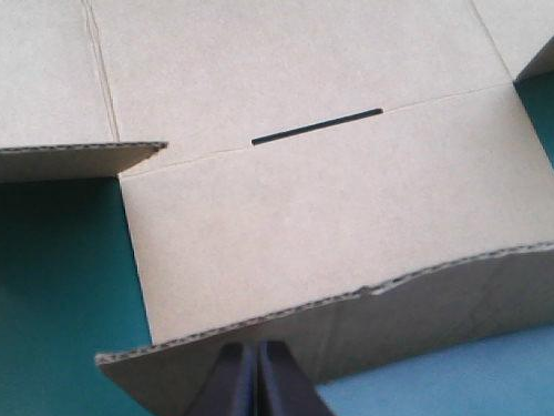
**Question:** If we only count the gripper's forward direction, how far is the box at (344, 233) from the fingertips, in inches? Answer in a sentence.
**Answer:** Along the gripper's pointing direction, the box at (344, 233) lies ahead of the fingertips by 4.6 inches.

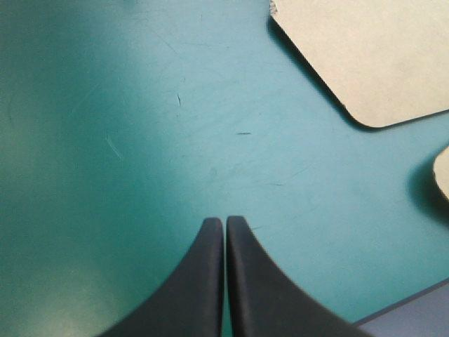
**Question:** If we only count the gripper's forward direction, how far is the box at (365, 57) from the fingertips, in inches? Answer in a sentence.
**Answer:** Along the gripper's pointing direction, the box at (365, 57) lies ahead of the fingertips by 6.2 inches.

